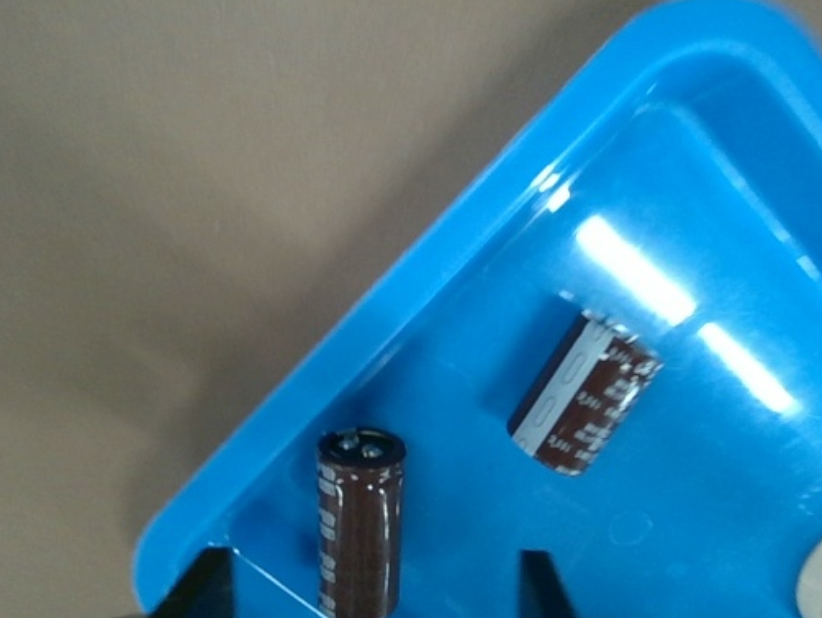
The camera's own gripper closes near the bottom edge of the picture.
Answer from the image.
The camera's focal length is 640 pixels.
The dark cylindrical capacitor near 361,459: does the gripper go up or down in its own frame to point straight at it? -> Shift up.
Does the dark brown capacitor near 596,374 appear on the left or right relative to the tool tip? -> I'd say right.
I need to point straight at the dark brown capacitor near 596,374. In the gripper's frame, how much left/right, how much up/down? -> Move the gripper 65 millimeters to the right and 54 millimeters up.
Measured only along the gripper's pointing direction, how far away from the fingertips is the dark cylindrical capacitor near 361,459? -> I'd say 41 millimeters.
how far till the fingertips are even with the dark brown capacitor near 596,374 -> 30 millimeters along the approach axis.
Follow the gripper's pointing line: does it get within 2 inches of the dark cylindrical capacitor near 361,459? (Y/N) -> Y.
